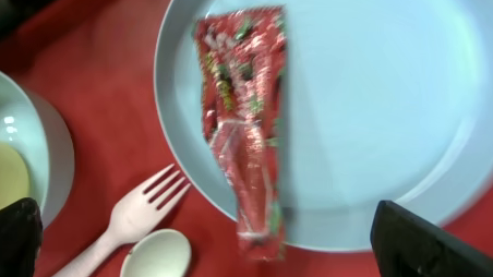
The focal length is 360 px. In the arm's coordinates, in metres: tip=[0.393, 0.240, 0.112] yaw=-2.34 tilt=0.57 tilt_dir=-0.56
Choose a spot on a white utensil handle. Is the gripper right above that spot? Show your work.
White utensil handle: at (82, 266)
Where the gripper would land: (228, 176)
Gap right in the image ≈ -0.089 m
Gap up in the image ≈ -0.059 m
Image right, in the arm's axes = (cos(yaw), sin(yaw)) = (cos(-2.34), sin(-2.34)) = (-0.696, -0.718)
Image up, in the arm's axes = (-sin(yaw), cos(yaw)) = (0.718, -0.696)
Move = gap right · image right + gap up · image up = -0.089 · (-0.696, -0.718) + (-0.059) · (0.718, -0.696) = (0.020, 0.105) m
New position = tip + move = (0.393, 0.240) + (0.020, 0.105) = (0.413, 0.345) m
Length of the move = √(0.020² + 0.105²) = 0.107 m
Lined up (within 0.02 m)? 0.107 ≥ 0.02, so no
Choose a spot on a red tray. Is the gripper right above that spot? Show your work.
Red tray: at (76, 53)
Where the gripper would land: (228, 176)
Gap right in the image ≈ -0.103 m
Gap up in the image ≈ 0.074 m
Image right, in the arm's axes = (cos(yaw), sin(yaw)) = (cos(-2.34), sin(-2.34)) = (-0.696, -0.718)
Image up, in the arm's axes = (-sin(yaw), cos(yaw)) = (0.718, -0.696)
Move = gap right · image right + gap up · image up = -0.103 · (-0.696, -0.718) + 0.074 · (0.718, -0.696) = (0.125, 0.022) m
New position = tip + move = (0.393, 0.240) + (0.125, 0.022) = (0.518, 0.262) m
Length of the move = √(0.125² + 0.022²) = 0.127 m
Lined up (within 0.02 m)? 0.127 ≥ 0.02, so no
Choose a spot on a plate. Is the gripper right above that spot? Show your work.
Plate: at (404, 87)
Where the gripper would land: (228, 176)
Gap right in the image ≈ 0.096 m
Gap up in the image ≈ 0.048 m
Image right, in the arm's axes = (cos(yaw), sin(yaw)) = (cos(-2.34), sin(-2.34)) = (-0.696, -0.718)
Image up, in the arm's axes = (-sin(yaw), cos(yaw)) = (0.718, -0.696)
Move = gap right · image right + gap up · image up = 0.096 · (-0.696, -0.718) + 0.048 · (0.718, -0.696) = (-0.032, -0.102) m
New position = tip + move = (0.393, 0.240) + (-0.032, -0.102) = (0.361, 0.138) m
Length of the move = √((-0.032)² + (-0.102)²) = 0.107 m
Lined up (within 0.02 m)? 0.107 ≥ 0.02, so no
